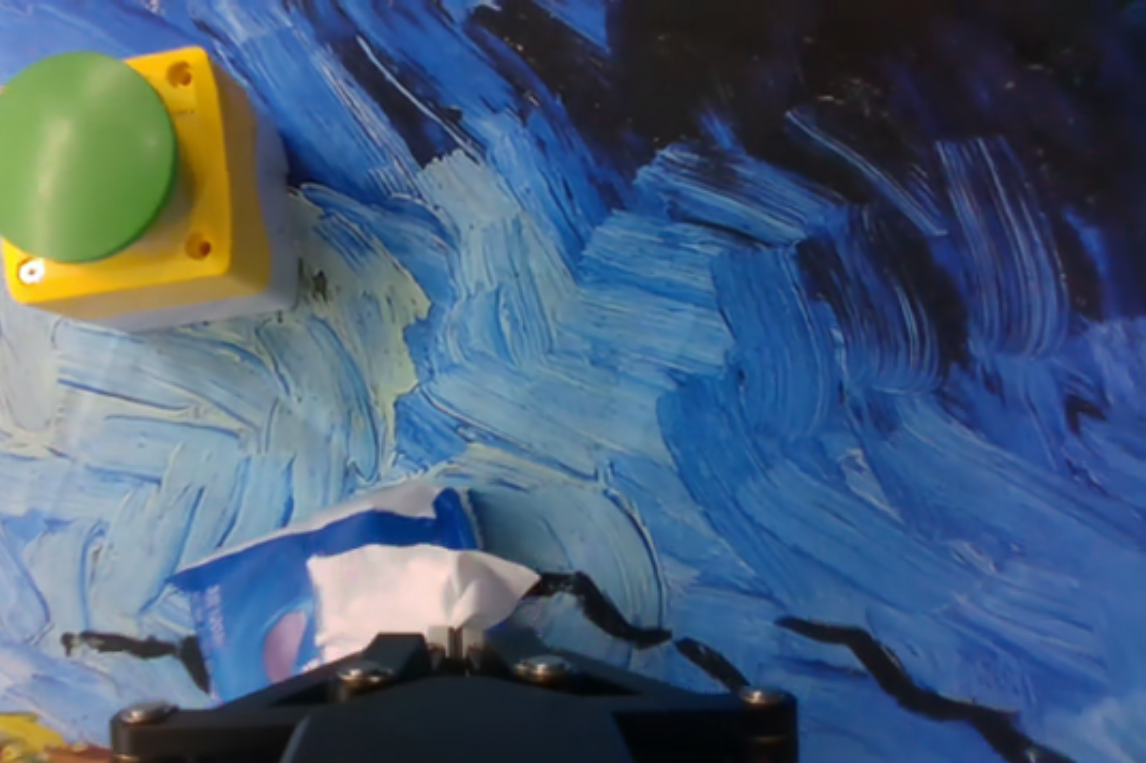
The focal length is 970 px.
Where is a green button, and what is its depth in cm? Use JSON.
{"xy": [76, 148], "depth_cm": 26.3}
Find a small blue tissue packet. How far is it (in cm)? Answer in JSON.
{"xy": [367, 571], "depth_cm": 24.7}
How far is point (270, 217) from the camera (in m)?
0.316
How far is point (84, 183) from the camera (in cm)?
26.3
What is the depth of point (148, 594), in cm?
33.7
